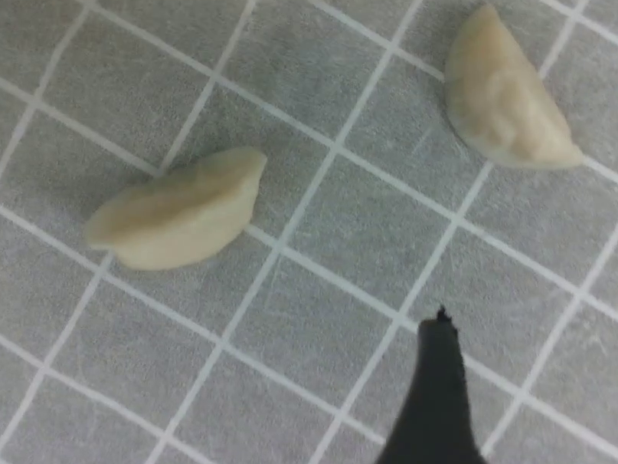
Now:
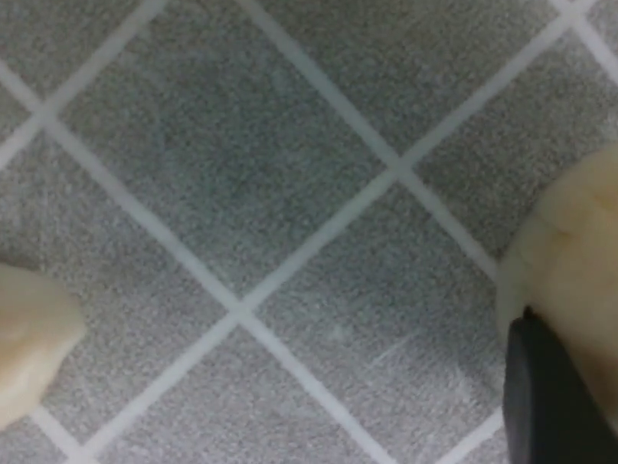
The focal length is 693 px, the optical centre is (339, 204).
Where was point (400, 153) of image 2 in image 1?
[389, 39]
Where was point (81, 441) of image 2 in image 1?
[276, 237]
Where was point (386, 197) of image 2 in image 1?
[390, 64]
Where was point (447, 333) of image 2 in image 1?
[445, 125]
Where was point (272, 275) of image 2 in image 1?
[346, 122]
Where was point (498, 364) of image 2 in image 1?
[476, 137]
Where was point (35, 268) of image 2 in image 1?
[233, 149]
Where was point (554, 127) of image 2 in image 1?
[465, 1]
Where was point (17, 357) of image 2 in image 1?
[238, 184]
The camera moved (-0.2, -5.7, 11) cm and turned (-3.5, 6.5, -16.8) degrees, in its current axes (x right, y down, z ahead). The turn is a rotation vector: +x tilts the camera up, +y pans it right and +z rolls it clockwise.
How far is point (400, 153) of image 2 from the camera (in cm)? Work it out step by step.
In image 1: (389, 39)
Lens distortion: small
Without the rotation = (389, 39) rotated by (3.5, -6.5, 16.8) degrees = (364, 6)
Parallax in y = 6 - 153 = -147 px
Pixels from centre = 6 - 204 = -198 px
Depth = (focal length × move down - pixels from centre × move ahead) / parallax = (693 × (-5.7) - (-198) × 11) / (-147) = (-3950.1 - (-2178)) / (-147) = -1772.1 / (-147) = 12.1 cm
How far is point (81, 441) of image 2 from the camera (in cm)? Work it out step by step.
In image 1: (276, 237)
Lens distortion: small
Without the rotation = (276, 237) rotated by (3.5, -6.5, 16.8) degrees = (196, 164)
Parallax in y = 164 - 441 = -277 px
Pixels from centre = 164 - 204 = -40 px
Depth = (focal length × move down - pixels from centre × move ahead) / parallax = (693 × (-5.7) - (-40) × 11) / (-277) = (-3950.1 - (-440)) / (-277) = -3510.1 / (-277) = 12.7 cm
